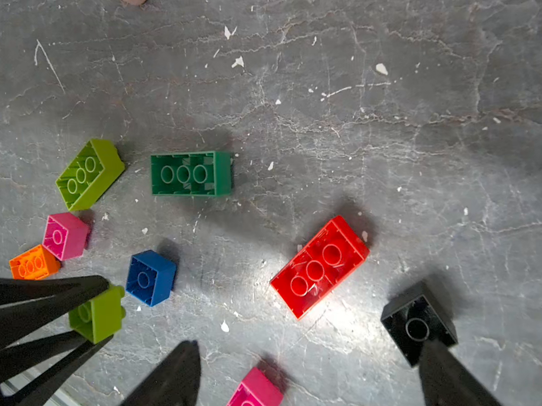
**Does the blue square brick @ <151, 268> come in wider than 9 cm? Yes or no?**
No.

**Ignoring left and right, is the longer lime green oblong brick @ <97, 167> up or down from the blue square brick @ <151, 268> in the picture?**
up

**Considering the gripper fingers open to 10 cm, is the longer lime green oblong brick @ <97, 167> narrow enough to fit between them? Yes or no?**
Yes.

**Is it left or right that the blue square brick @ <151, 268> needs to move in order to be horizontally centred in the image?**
right

